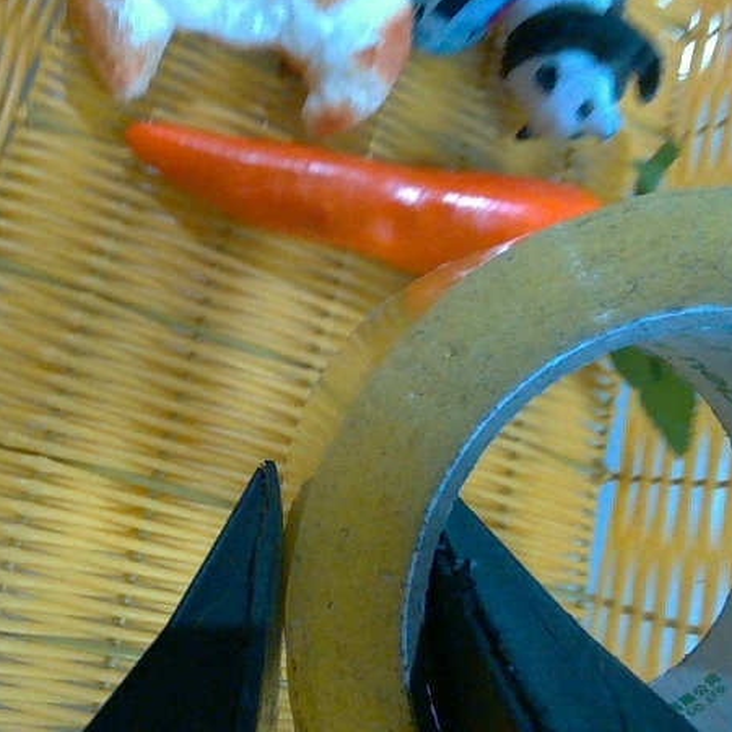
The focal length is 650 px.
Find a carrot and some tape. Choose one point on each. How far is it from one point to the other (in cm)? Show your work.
Carrot: pixel (347, 202), depth ≈ 17.7 cm
Tape: pixel (412, 423), depth ≈ 7.5 cm
Difference in the image plane ≈ 4.9 cm
Depth difference = 17.7 − 7.5 = 10.2 cm
Total distance = √(difference in the image plane² + depth difference²) = √(4.9² + 10.2²) = 11.3 cm
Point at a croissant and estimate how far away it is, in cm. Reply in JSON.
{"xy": [235, 7], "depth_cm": 17.2}
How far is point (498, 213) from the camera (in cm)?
18.1
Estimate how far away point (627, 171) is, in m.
0.23
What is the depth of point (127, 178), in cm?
18.3
